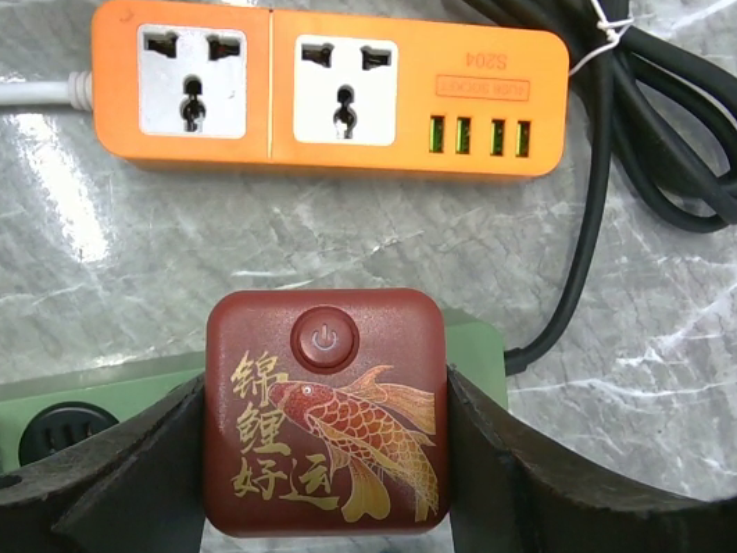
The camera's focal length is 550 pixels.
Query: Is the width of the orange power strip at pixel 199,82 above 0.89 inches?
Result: Yep
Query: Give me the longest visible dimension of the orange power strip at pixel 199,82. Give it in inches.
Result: The length of the orange power strip at pixel 199,82 is about 6.3 inches.
